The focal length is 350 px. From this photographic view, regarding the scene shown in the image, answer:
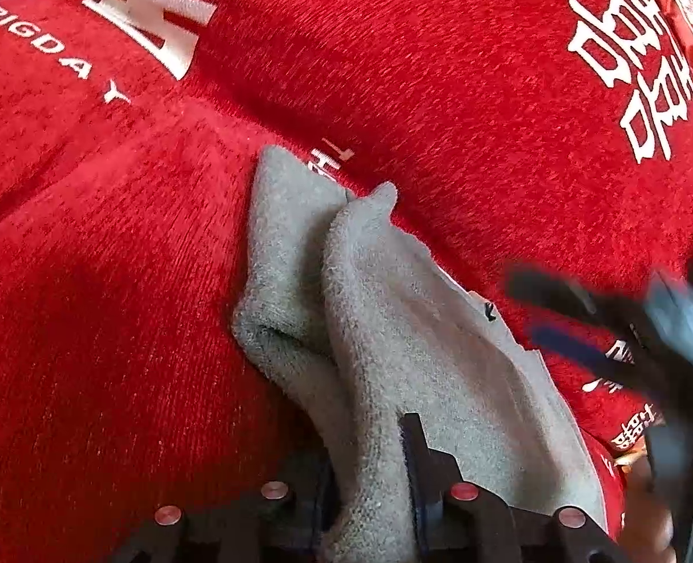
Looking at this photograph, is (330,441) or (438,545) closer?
(438,545)

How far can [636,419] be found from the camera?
58.0 cm

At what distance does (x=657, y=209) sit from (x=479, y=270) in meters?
0.308

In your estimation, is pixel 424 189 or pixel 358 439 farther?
pixel 424 189

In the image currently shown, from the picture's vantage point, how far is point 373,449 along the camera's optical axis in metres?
0.081

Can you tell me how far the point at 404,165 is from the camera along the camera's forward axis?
304 mm

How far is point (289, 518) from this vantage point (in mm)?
65

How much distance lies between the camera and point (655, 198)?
0.342 m

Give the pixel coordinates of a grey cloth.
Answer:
(413,342)

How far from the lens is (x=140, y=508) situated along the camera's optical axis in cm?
6.4

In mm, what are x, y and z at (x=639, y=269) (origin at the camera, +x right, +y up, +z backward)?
(424, 36, -386)

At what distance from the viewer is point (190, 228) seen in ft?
0.482

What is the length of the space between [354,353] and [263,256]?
0.053 meters

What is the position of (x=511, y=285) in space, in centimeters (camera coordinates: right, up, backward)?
(7.0, 0.0, -13.8)

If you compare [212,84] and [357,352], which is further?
[212,84]

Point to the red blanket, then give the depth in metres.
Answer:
(82, 297), 0.093 metres

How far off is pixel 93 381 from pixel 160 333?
0.096ft

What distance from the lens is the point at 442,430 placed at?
0.456 ft
